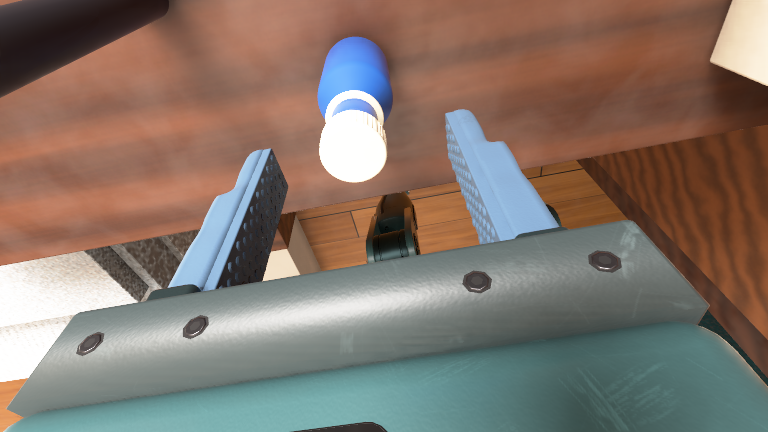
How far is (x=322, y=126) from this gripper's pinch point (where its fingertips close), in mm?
115

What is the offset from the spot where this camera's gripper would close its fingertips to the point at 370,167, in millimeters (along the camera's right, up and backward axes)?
(3, -7, -1)

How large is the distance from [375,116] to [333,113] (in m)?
0.019

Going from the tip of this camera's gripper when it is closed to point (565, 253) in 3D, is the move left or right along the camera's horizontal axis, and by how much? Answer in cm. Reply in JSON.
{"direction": "right", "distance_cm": 4.0}

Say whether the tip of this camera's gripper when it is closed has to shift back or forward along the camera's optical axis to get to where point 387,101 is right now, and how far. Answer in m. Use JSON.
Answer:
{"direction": "forward", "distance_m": 0.034}

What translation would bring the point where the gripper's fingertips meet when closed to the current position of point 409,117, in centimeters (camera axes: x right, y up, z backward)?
(2.7, 4.2, -10.2)

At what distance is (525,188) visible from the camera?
9.6 centimetres

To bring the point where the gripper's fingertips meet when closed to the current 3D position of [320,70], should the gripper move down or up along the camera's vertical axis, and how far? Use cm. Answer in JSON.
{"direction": "up", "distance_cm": 6.6}

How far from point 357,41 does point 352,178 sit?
0.325 feet

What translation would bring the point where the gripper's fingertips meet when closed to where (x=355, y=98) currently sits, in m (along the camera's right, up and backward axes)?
(-0.004, 0.027, -0.014)

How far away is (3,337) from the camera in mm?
585

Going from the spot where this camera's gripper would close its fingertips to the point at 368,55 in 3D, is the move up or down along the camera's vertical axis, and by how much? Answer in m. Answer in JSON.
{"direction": "up", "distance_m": 0.058}

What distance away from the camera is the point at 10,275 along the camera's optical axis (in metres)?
0.453

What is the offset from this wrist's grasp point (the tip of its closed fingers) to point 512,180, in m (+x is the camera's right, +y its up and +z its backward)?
(0.045, -0.017, 0.051)

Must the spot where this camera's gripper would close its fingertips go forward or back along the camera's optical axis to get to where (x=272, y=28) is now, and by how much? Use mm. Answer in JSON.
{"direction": "forward", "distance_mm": 62}

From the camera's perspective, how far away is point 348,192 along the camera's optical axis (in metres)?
0.291

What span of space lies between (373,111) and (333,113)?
1.8 centimetres

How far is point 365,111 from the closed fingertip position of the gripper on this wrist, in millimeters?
20

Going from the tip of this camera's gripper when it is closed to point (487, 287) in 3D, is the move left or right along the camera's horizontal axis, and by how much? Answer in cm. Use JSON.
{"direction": "right", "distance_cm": 2.6}

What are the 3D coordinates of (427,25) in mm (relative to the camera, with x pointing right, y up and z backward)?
(26, 114, -215)
